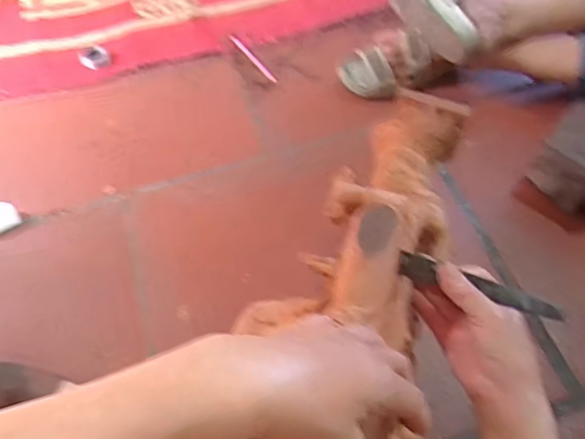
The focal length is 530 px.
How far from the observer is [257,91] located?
3.292 feet

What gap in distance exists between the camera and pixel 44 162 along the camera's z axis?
37.28 inches

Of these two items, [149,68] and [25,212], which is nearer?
[25,212]

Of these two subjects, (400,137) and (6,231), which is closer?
(400,137)

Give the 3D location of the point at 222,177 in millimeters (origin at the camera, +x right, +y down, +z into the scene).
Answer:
(-115, -68, 865)

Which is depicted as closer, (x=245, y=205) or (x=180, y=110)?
(x=245, y=205)

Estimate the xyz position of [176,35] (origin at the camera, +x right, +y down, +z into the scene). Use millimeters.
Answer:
(-237, -375, 1082)

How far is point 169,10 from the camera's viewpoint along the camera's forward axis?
113.4 centimetres

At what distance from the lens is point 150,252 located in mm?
828

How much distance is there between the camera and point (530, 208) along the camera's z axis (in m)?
0.838

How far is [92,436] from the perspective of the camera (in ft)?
0.694

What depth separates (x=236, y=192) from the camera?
2.755 feet

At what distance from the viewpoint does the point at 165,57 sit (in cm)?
105.5

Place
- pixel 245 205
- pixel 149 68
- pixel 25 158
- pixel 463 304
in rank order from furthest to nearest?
1. pixel 149 68
2. pixel 25 158
3. pixel 245 205
4. pixel 463 304

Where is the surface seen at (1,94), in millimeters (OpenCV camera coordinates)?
(-564, -243, 1026)

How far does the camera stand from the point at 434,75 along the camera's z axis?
933mm

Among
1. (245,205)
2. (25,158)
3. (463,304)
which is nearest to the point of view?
(463,304)

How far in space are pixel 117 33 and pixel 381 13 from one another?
0.548 metres

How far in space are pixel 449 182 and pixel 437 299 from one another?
43.5cm

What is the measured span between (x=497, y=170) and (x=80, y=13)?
92.7cm

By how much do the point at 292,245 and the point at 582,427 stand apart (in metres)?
0.443

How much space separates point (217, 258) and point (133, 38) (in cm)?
55.0

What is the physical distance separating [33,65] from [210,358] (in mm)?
1041
